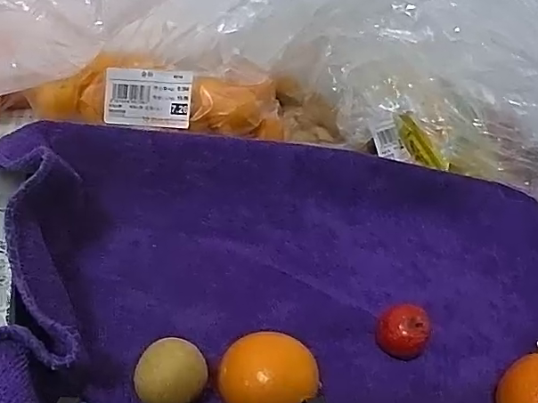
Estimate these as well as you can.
1. In the picture, would the small round yellow-green fruit at (173, 373) be moved right or left to get to the small red fruit at (405, 329)?
right
2. The orange at (267, 373) is where the purple towel at (138, 237) has to end up. Which way does it move, left or right?
right
3. Down or up in the picture: which way must the purple towel at (138, 237) go to end up at the orange at (267, 373)?
down
4. To get the small red fruit at (405, 329) to the purple towel at (138, 237), which way does it have to go in the frame: down or up?
up
5. Is the width of the small round yellow-green fruit at (173, 373) greater than 2 inches? Answer yes or no.
no
6. The purple towel at (138, 237) remains still. In the picture, must the small round yellow-green fruit at (173, 373) travel down or up to get to it?
up
7. Which way does the purple towel at (138, 237) need to move relative to the camera to reach the small round yellow-green fruit at (173, 373), farther or closer?
closer
